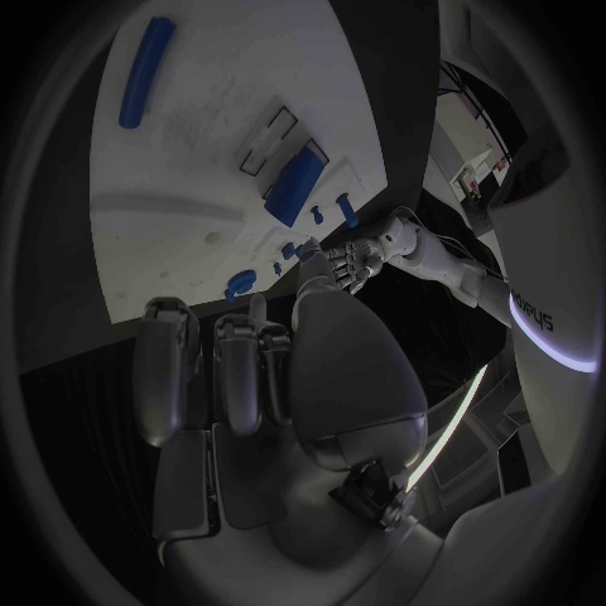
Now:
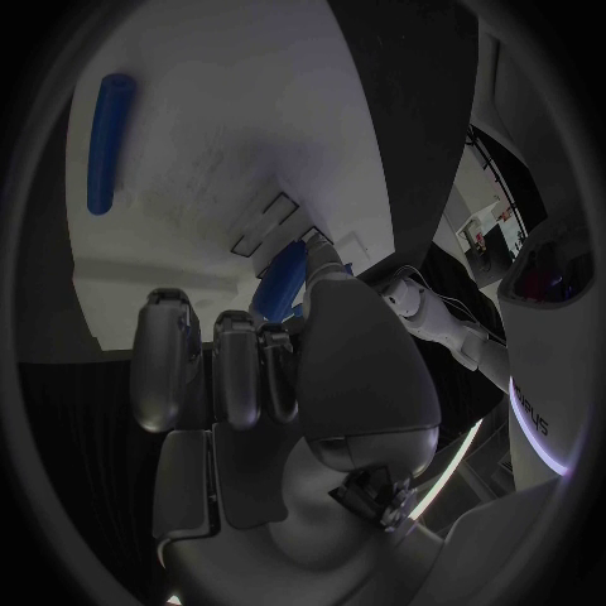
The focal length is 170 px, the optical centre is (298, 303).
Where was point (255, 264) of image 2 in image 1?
[261, 186]
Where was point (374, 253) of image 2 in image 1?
[368, 184]
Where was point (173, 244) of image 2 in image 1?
[187, 168]
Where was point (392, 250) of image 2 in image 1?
[385, 184]
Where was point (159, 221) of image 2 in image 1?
[176, 143]
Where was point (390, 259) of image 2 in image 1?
[385, 196]
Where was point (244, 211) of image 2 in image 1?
[251, 131]
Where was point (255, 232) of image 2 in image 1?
[261, 148]
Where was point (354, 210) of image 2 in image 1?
[345, 133]
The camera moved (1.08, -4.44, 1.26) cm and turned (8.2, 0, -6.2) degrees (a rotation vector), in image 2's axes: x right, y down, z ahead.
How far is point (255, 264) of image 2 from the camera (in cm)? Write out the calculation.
Same point in image 1: (261, 186)
Lens distortion: too large to triangulate
Estimated depth ~ 14.1 cm
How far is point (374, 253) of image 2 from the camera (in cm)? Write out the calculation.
Same point in image 1: (368, 184)
Lens distortion: too large to triangulate
Estimated depth ~ 25.1 cm
